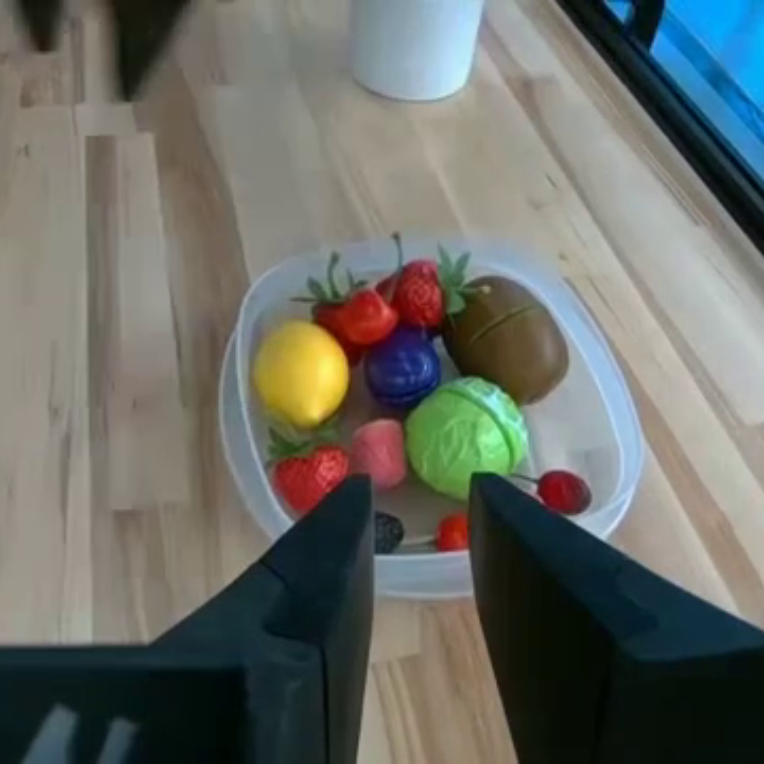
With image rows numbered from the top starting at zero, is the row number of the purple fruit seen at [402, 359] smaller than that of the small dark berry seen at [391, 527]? Yes.
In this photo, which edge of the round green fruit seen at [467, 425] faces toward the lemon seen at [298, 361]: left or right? Left.
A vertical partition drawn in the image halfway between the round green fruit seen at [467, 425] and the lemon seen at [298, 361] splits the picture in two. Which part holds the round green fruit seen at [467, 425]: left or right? Right.
